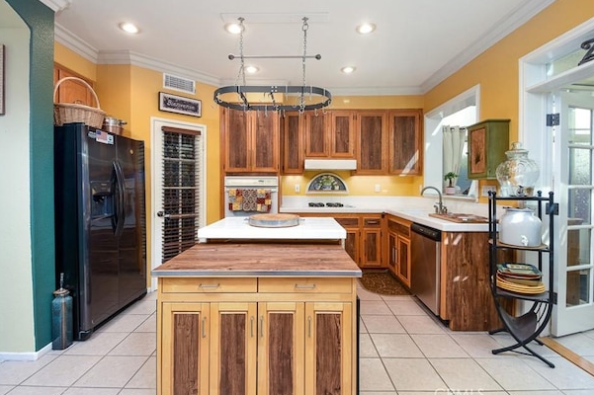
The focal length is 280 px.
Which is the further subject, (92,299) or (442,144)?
(442,144)

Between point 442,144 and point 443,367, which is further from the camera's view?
point 442,144

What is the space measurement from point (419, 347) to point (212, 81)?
12.3 feet

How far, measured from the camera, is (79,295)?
224cm

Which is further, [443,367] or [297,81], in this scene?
[297,81]

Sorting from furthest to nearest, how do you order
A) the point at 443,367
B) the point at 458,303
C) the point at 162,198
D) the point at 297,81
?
1. the point at 297,81
2. the point at 162,198
3. the point at 458,303
4. the point at 443,367

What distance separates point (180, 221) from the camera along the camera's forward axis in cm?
352

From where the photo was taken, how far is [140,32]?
2662 millimetres

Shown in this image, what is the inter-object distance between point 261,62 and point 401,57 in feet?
5.34

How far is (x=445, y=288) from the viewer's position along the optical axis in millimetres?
2554

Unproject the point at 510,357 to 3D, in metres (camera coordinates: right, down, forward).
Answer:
(1.57, 1.18, 2.16)

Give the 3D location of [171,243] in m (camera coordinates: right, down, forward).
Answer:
(-1.54, 0.56, 3.44)

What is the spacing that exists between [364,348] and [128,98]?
3431 millimetres

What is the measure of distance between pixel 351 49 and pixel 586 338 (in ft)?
10.9

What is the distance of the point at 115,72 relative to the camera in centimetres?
310

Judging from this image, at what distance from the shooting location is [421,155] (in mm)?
4229

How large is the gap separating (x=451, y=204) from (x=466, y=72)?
1532 mm

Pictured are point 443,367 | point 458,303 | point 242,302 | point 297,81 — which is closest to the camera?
point 242,302

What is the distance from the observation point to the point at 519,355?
218 centimetres

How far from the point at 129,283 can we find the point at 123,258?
0.31 m

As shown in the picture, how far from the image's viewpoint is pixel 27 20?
1.94m

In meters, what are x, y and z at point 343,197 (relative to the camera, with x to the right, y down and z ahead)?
(0.73, -0.01, 4.51)

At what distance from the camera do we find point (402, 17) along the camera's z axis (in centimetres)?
245
